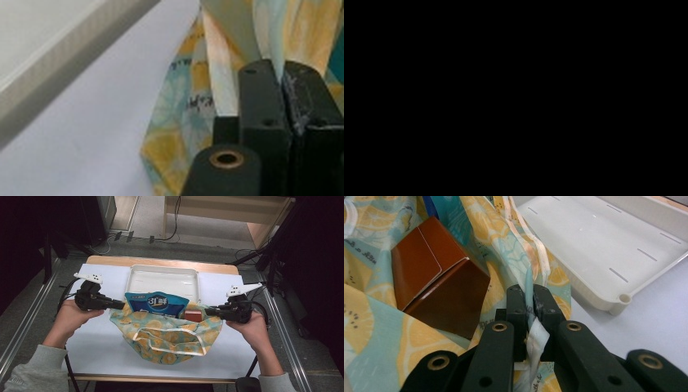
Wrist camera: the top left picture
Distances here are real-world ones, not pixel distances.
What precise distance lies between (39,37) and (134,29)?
6.3 centimetres

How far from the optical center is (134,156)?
0.26m

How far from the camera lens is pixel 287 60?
0.376 ft

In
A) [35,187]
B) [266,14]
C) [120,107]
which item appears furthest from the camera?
[120,107]

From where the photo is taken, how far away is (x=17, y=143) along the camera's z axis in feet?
0.80

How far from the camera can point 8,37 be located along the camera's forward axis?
0.27m

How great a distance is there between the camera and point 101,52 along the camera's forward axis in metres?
0.28

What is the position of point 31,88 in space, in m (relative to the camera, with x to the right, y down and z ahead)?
(-0.079, -0.006, 0.250)

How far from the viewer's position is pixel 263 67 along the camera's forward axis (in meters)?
0.11

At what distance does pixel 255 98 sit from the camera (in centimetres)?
9.2

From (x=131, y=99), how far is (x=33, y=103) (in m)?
0.06

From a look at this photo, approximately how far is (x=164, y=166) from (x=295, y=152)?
0.534ft

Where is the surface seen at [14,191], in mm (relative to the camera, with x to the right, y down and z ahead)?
(-81, 49, 232)

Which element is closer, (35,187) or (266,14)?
(266,14)

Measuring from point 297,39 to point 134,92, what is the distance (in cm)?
17.1

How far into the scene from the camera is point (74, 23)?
0.24 meters

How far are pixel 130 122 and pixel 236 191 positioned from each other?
203 millimetres

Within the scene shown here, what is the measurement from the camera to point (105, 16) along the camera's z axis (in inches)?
10.76

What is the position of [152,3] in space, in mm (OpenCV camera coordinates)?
(-13, -72, 317)

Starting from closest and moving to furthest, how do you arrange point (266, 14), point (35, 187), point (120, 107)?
point (266, 14)
point (35, 187)
point (120, 107)

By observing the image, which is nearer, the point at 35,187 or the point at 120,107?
the point at 35,187

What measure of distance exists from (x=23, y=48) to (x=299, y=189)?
8.95 inches
